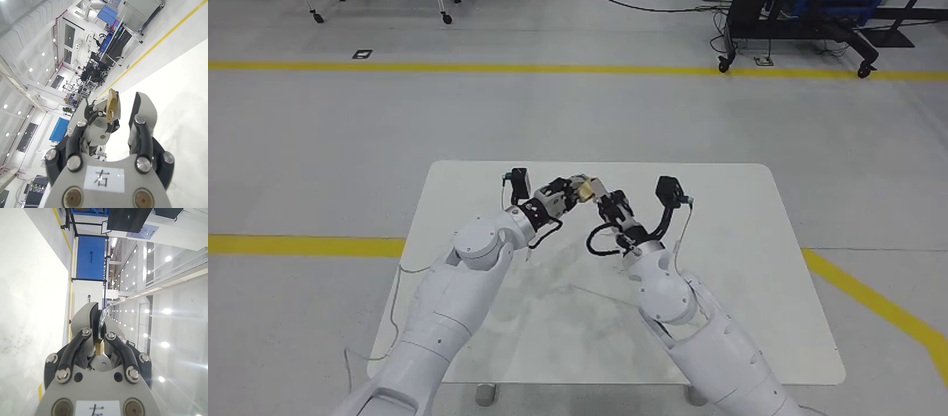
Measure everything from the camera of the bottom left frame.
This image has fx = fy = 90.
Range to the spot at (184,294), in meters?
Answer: Approximately 5.770 meters.
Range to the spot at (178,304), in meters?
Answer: Approximately 6.157 meters.
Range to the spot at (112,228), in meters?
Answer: Approximately 2.261 meters.
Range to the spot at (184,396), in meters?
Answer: Approximately 4.929 meters.
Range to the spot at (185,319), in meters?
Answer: Approximately 5.629 meters.
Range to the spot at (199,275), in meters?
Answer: Approximately 4.918 meters.
